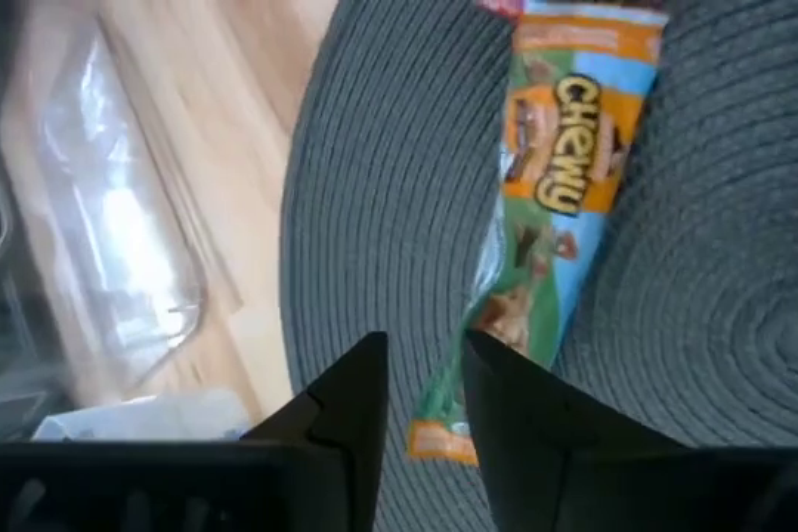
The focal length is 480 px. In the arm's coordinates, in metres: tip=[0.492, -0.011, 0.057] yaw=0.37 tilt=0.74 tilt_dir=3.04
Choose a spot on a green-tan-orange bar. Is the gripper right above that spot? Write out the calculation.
Green-tan-orange bar: pixel (537, 244)
Going straight down, the gripper lands at: (530, 325)
Offset right in the image ≈ 0.011 m
Offset up in the image ≈ 0.026 m
Image right, in the arm's axes = (cos(yaw), sin(yaw)) = (cos(0.37), sin(0.37)) = (0.932, 0.362)
Image up, in the arm's axes = (-sin(yaw), cos(yaw)) = (-0.362, 0.932)
Move = offset right · image right + offset up · image up = 0.011 · (0.932, 0.362) + 0.026 · (-0.362, 0.932) = (0.001, 0.028) m
Goal = tip + move = (0.492, -0.011) + (0.001, 0.028) = (0.493, 0.017) m
Distance to move = √(0.001² + 0.028²) = 0.028 m
Lined up (within 0.02 m)? 0.028 ≥ 0.02, so no
